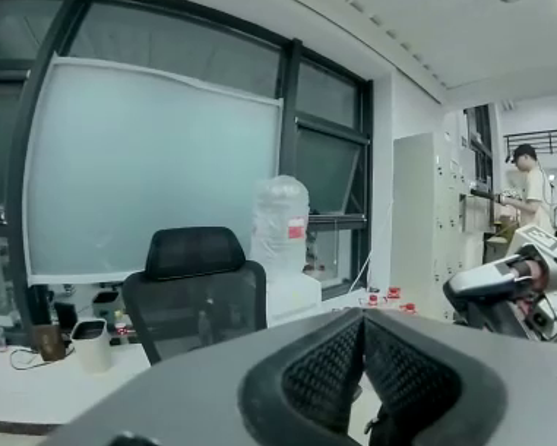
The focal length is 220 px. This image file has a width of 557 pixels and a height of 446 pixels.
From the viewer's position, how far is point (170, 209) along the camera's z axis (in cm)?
139.9

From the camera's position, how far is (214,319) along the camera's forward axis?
82.4cm

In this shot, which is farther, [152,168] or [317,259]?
[317,259]

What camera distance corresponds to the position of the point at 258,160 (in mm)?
1614

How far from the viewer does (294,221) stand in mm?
994

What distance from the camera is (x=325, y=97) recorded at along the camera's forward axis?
1.867 metres

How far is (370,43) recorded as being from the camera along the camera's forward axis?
4.809 feet

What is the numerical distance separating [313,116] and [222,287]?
1.421 m

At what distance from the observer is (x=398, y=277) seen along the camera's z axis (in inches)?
66.96

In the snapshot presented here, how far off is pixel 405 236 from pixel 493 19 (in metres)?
2.121

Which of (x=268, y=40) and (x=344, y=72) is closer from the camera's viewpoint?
(x=268, y=40)

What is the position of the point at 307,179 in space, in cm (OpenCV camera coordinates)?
(23.5, -36.8, 183.8)

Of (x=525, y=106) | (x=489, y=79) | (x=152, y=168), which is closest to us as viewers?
(x=152, y=168)

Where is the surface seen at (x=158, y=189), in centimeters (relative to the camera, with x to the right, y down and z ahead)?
(-73.4, -18.8, 135.8)

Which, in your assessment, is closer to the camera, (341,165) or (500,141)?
(341,165)

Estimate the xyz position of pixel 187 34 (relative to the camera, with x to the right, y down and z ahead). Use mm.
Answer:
(-767, -1313, 1342)

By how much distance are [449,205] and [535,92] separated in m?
1.799

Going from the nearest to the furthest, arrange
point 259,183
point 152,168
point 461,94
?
point 259,183
point 152,168
point 461,94

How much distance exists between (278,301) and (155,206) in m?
0.942

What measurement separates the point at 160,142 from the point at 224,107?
48.1cm

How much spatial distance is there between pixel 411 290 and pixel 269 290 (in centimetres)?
129.7

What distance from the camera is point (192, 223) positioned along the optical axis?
1465 mm

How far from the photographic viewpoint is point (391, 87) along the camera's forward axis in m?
1.697
